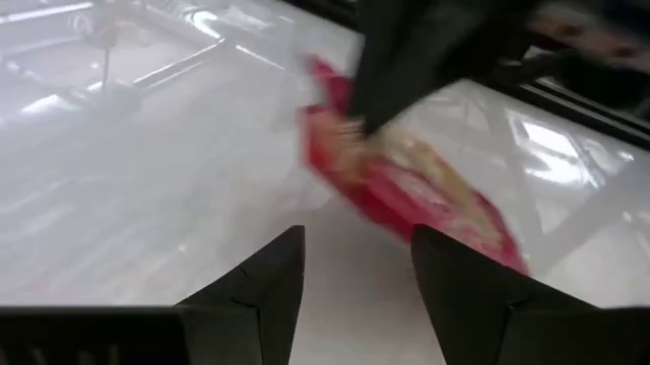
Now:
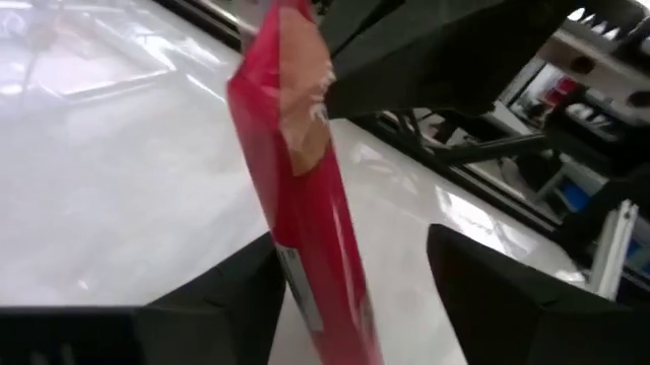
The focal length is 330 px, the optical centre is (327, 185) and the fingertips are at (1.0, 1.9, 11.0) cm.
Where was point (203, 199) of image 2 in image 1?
[271, 155]
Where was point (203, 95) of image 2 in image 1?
[254, 62]
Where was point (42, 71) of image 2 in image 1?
[113, 65]
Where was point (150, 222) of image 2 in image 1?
[228, 179]
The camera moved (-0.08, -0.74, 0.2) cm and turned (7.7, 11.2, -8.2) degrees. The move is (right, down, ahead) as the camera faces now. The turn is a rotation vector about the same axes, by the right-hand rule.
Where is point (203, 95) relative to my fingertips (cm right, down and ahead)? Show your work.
In image 1: (254, 62)
Lens distortion: small
Without the rotation = (254, 62) rotated by (-7.7, -11.2, 8.2) degrees = (203, 91)
Shift in y = 91 − 95 = -4 px, too small to triangulate
Depth ≈ 31.9 cm
Right of the camera ≈ -12.1 cm
Down from the camera ≈ -8.8 cm
From the fingertips = (right, down, depth) − fingertips = (-12.1, -8.8, 31.9) − (1.0, 1.9, 11.0) = (-13.1, -10.7, 20.9) cm
If I closed now, would that point be between the fingertips? no
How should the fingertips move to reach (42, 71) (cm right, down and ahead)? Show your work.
In image 1: (113, 65)
Lens distortion: small
Without the rotation = (113, 65) rotated by (-7.7, -11.2, 8.2) degrees = (41, 62)
Shift in y = 62 − 71 = -9 px, too small to triangulate
Depth ≈ 23.3 cm
Right of the camera ≈ -20.4 cm
Down from the camera ≈ -8.2 cm
From the fingertips = (right, down, depth) − fingertips = (-20.4, -8.2, 23.3) − (1.0, 1.9, 11.0) = (-21.4, -10.1, 12.3) cm
If I closed now, would that point be between the fingertips? no
